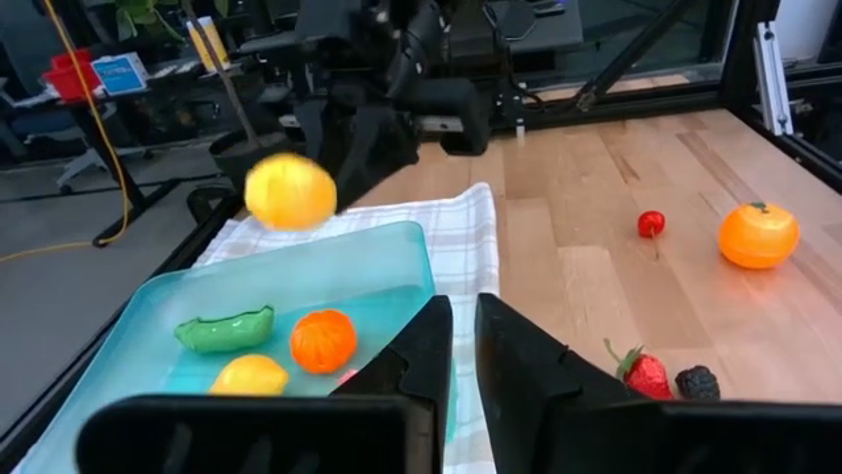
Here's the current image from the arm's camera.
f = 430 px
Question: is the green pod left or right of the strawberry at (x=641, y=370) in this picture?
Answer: left

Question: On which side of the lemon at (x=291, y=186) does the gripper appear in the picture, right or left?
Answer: right

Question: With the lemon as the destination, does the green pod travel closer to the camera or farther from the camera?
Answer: closer

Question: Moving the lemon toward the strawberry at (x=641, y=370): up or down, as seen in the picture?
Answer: down

